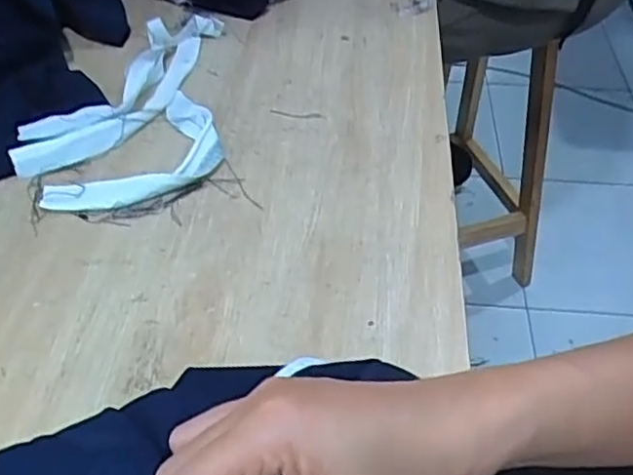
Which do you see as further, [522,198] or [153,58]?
[522,198]

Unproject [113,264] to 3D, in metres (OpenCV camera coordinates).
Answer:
(-0.135, 0.018, 0.448)

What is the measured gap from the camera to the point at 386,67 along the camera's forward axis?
60.3cm

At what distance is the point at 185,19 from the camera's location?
63.4 cm

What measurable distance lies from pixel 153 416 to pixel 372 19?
45.2 cm

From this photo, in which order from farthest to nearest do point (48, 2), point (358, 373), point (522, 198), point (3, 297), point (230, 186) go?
point (522, 198), point (48, 2), point (230, 186), point (3, 297), point (358, 373)

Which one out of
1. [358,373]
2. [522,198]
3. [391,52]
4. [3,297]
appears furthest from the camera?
[522,198]

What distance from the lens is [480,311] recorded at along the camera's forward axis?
1.392 m

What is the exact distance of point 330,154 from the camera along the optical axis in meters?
0.531

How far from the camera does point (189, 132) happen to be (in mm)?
538

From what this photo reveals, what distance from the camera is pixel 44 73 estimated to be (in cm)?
54.7

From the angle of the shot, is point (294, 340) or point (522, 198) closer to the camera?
point (294, 340)

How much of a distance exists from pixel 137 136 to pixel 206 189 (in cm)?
8.4

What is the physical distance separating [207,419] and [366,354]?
16.1cm

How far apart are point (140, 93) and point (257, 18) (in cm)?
14.9

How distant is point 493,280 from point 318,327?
1077 mm

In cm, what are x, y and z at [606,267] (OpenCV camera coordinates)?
(62.0, 6.5, 146.5)

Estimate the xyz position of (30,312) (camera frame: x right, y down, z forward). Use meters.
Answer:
(-0.180, 0.047, 0.423)

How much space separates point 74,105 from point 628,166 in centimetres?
147.3

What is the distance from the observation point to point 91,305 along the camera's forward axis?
426 mm

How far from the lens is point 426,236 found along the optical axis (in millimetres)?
476

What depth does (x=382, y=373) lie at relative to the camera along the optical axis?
386 millimetres

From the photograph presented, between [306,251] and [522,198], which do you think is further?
[522,198]
